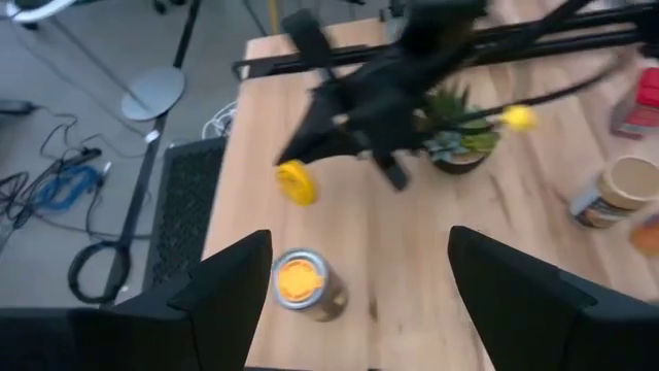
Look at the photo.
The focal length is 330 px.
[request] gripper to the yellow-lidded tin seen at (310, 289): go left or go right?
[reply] left
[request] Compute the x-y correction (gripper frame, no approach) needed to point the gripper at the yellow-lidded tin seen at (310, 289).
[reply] 2.7 cm left and 10.2 cm down
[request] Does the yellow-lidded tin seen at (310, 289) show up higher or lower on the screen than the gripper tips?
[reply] lower
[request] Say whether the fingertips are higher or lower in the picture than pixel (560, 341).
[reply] higher
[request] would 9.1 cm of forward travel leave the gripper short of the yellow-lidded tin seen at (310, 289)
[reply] yes
